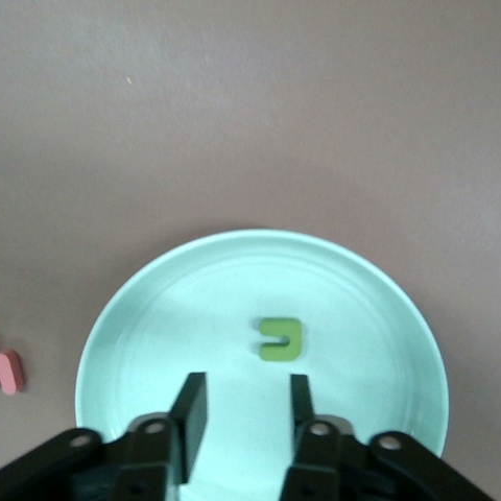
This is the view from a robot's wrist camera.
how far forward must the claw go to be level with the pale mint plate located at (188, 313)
~6.6 cm

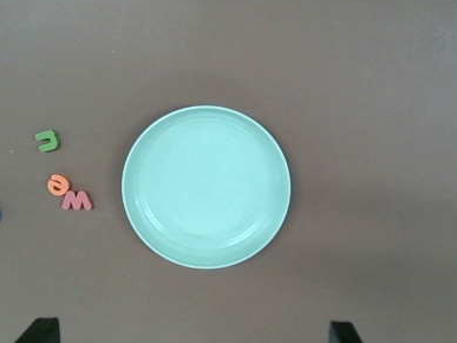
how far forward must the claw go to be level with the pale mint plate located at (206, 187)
~39.8 cm

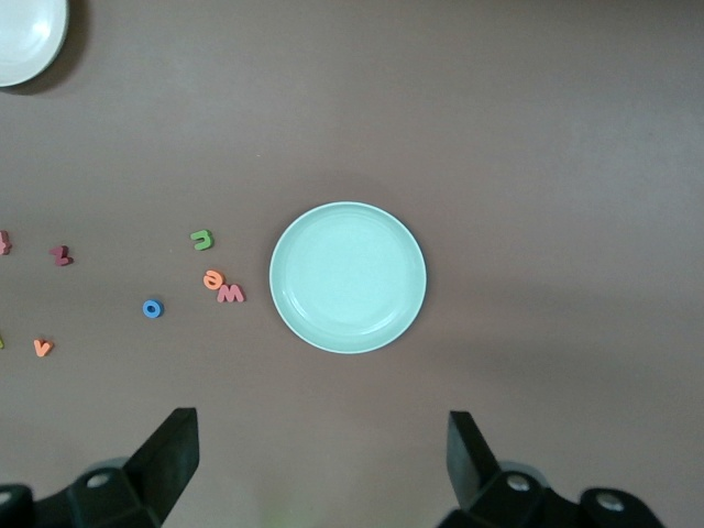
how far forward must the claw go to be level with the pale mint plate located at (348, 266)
~40.0 cm

